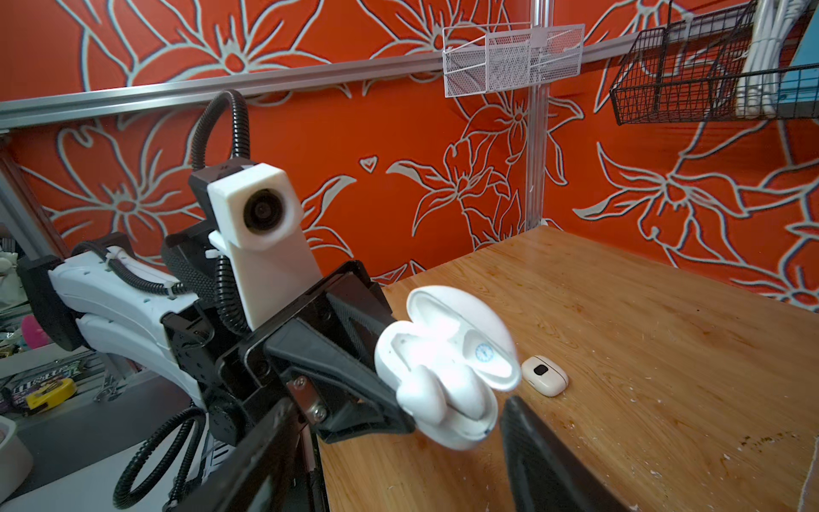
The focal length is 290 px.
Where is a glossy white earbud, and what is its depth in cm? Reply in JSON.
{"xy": [419, 395], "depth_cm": 9.2}
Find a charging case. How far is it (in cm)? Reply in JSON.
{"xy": [456, 329], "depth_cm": 10.9}
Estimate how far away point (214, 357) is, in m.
0.249
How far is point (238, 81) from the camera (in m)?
0.475
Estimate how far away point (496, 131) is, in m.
0.752
